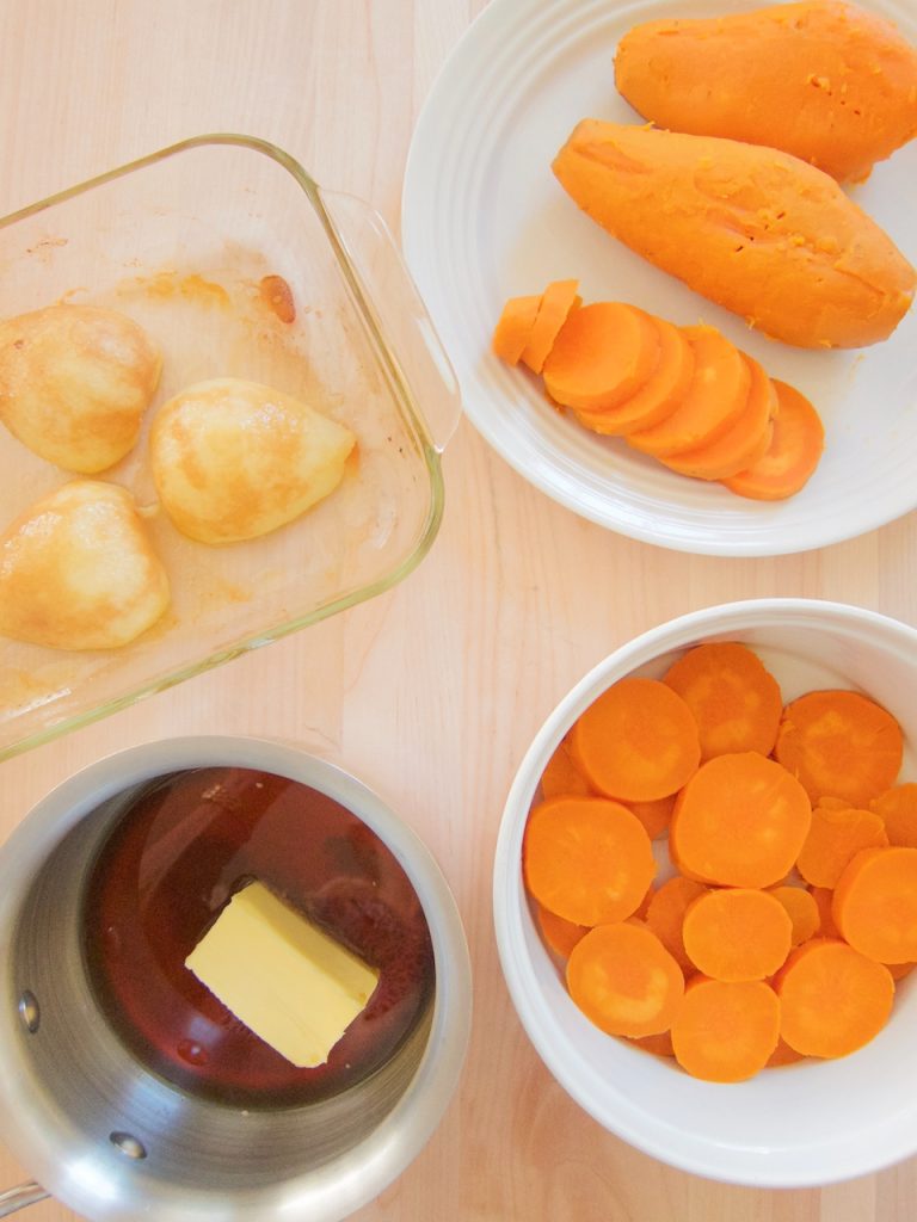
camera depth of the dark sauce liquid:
0.628 m.
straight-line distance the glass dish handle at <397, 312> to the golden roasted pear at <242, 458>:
0.086 m.
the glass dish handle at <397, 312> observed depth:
0.651 m.
